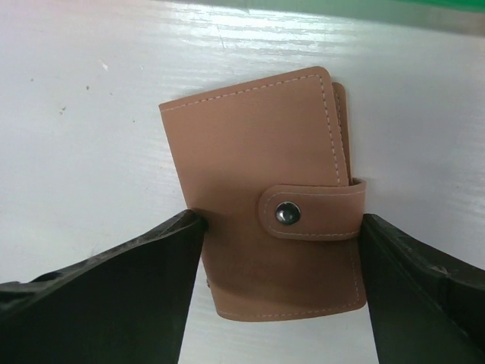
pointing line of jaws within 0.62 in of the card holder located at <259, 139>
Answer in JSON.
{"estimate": false}

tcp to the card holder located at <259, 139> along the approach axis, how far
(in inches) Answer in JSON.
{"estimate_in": 0.7}

